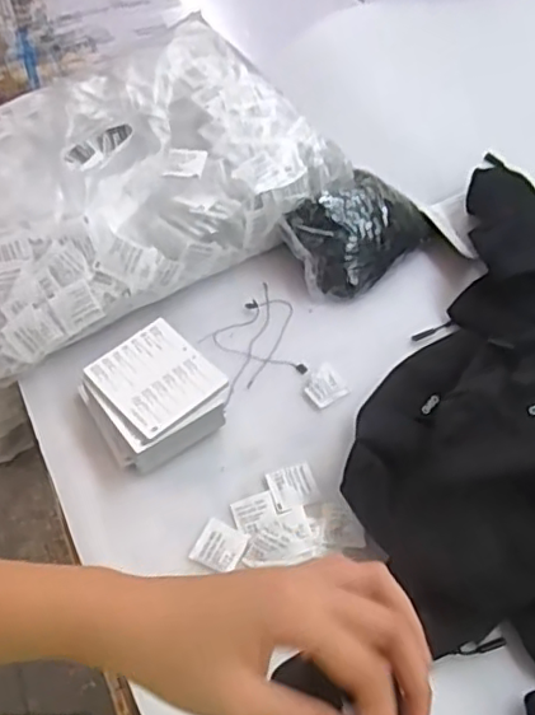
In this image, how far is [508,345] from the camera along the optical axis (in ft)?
2.164

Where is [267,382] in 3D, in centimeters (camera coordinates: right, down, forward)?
(0.0, 2.6, 71.7)

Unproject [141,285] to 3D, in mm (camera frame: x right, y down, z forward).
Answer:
(-122, -67, 718)

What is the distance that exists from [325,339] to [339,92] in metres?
0.505

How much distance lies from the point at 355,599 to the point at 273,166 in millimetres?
563

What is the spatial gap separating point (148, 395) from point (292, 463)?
145 mm

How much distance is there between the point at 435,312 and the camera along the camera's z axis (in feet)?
2.511

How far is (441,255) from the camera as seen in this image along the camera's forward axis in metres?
0.805

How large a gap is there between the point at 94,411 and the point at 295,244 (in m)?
0.265

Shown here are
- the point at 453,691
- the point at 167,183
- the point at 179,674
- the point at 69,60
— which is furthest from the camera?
the point at 69,60

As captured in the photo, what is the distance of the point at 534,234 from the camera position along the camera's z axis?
2.432 ft

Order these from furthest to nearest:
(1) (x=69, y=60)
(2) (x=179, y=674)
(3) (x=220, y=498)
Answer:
(1) (x=69, y=60) → (3) (x=220, y=498) → (2) (x=179, y=674)

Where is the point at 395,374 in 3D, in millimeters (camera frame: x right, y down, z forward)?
(119, 17, 682)

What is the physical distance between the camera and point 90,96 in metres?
0.847

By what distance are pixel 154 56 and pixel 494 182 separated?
0.409m

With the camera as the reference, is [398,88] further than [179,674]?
Yes

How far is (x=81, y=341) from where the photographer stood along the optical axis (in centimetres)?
72.3

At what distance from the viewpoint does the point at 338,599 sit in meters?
0.292

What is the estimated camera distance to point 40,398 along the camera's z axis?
0.710 meters

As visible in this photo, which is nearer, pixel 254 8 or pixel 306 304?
pixel 306 304

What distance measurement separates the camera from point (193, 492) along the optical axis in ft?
2.133

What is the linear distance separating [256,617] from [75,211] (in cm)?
52.2

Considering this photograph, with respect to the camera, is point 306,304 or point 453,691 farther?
point 306,304
